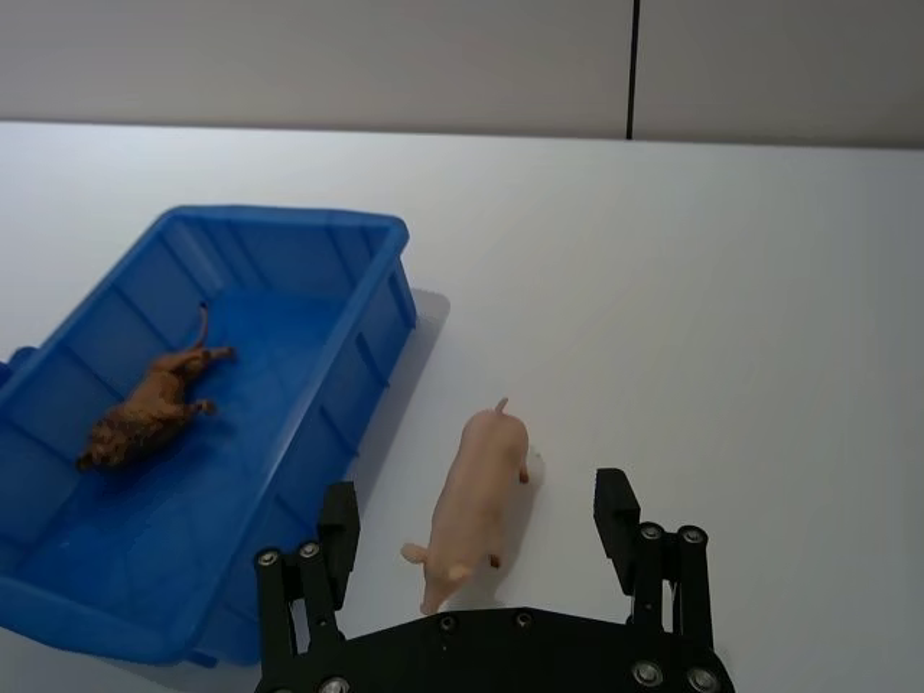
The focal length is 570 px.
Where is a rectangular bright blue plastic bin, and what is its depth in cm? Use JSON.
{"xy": [282, 218], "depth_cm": 35.1}
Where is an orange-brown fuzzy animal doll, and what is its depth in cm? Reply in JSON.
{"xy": [143, 413], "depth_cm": 32.0}
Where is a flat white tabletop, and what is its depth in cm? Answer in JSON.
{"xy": [721, 289], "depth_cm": 34.6}
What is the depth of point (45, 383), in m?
0.309
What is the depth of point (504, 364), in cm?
34.2
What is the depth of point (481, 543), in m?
0.239
